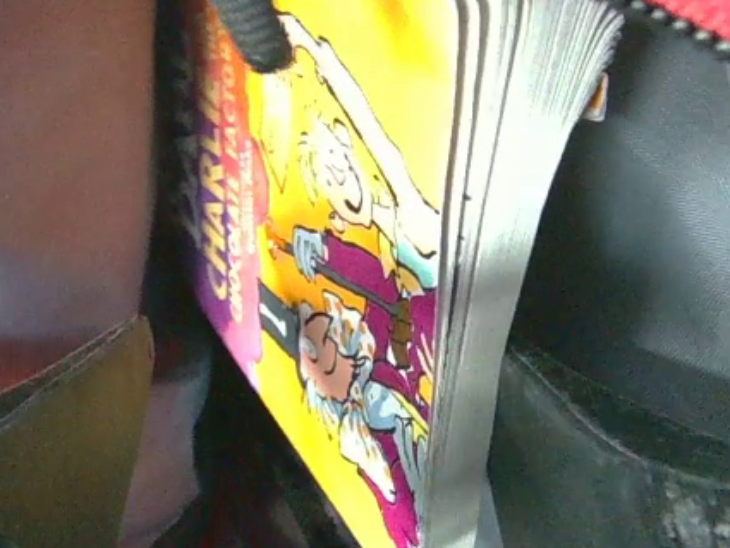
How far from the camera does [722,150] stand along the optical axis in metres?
0.11

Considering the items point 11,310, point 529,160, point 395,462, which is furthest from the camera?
point 11,310

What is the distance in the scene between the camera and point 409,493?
13.0cm

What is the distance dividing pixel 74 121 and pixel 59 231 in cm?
2.7

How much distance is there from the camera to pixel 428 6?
97 mm

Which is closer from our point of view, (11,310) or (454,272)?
(454,272)

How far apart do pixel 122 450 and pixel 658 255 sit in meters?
0.10

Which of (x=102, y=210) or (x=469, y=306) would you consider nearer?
(x=469, y=306)

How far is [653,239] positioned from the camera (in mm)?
119

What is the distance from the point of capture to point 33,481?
0.09 m

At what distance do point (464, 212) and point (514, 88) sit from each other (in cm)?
2.0

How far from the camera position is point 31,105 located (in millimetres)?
143

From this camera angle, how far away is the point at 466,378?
11.8cm

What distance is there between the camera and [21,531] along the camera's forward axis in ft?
0.29

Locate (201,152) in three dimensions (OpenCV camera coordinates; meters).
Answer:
(-0.042, -0.031, 0.170)

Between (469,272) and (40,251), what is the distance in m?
0.11

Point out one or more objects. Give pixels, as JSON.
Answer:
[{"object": "yellow paperback book", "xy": [344, 260]}]

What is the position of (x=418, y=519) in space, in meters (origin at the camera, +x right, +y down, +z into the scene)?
(0.010, 0.047, 0.130)
